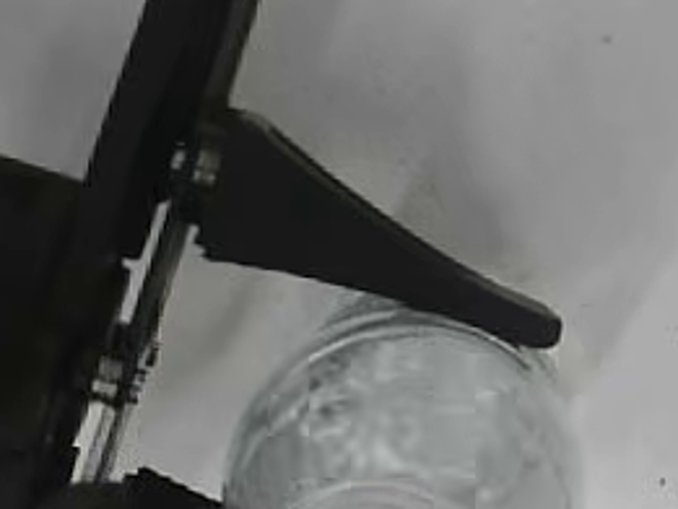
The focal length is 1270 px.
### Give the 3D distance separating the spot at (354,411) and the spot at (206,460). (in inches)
~5.5 in

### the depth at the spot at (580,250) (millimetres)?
~300 mm

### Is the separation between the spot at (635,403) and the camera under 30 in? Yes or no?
yes

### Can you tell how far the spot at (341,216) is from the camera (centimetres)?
~22.0 cm

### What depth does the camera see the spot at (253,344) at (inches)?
~12.4 in

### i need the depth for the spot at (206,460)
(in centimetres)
~32.0 cm

